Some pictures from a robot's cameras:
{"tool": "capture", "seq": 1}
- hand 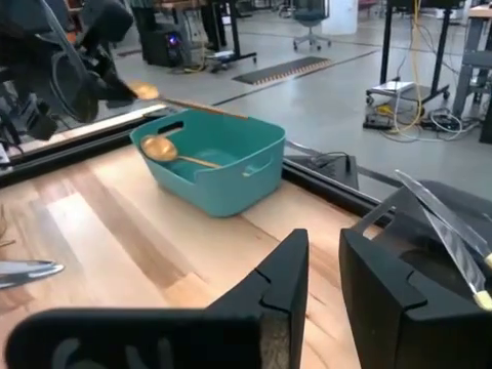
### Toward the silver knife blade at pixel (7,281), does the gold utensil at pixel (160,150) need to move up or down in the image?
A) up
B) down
B

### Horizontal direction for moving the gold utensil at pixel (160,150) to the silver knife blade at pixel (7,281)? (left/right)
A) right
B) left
B

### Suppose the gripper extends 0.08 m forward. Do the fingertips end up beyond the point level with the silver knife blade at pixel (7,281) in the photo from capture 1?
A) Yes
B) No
B

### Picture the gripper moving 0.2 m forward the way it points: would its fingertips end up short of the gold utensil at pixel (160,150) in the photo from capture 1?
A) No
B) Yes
B

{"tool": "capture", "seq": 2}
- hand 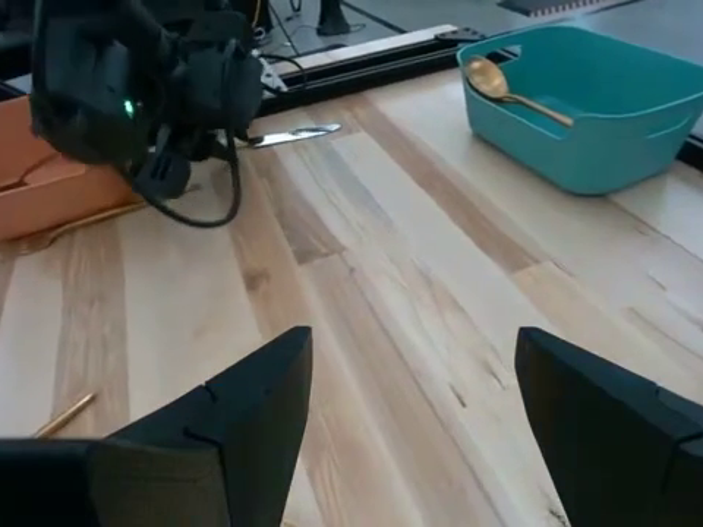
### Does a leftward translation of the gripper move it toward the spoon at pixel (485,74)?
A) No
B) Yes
A

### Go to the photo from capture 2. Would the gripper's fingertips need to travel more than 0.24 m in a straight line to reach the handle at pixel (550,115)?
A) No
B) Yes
B

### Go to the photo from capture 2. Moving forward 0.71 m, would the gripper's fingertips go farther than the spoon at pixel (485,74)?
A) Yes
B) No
A

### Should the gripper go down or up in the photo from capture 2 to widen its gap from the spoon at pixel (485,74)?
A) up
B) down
B

